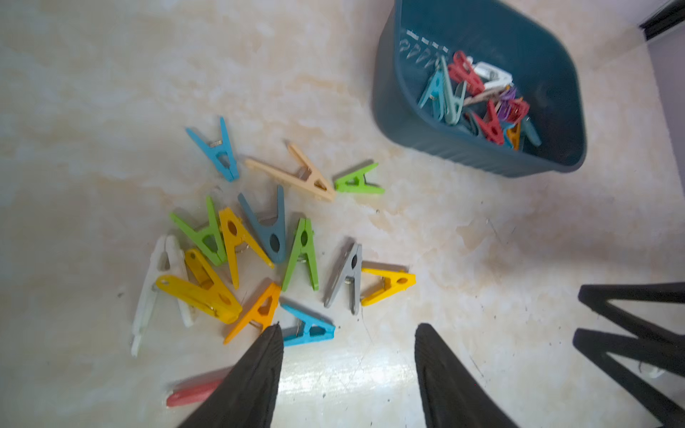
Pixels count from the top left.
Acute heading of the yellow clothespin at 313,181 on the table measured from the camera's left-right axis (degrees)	20
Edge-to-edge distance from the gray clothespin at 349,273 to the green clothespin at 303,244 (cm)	1.0
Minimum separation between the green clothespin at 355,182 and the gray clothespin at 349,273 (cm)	4.4
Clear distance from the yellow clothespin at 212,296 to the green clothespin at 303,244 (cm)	3.2
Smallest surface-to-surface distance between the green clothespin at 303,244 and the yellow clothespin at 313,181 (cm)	2.0
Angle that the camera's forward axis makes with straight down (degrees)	21
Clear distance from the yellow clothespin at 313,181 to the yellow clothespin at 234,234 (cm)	3.6
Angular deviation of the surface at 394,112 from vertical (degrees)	10
